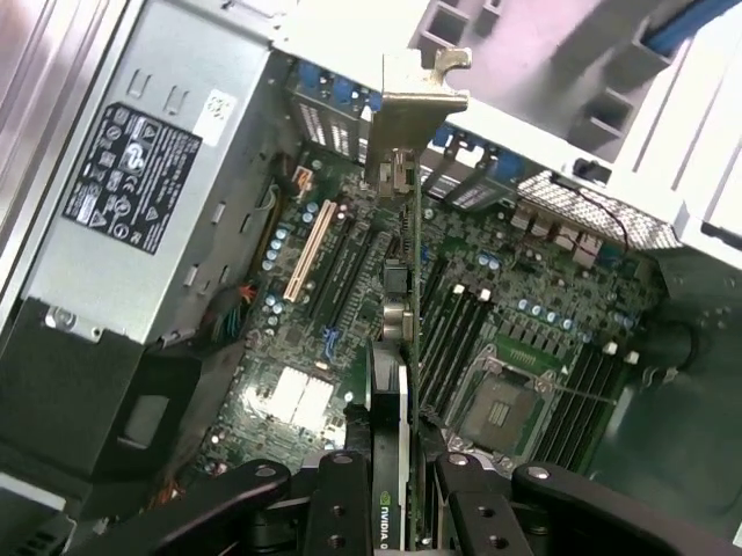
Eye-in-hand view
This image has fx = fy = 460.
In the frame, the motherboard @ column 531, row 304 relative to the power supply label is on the right.
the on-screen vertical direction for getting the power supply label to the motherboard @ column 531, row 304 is down
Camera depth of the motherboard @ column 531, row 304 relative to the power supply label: farther.
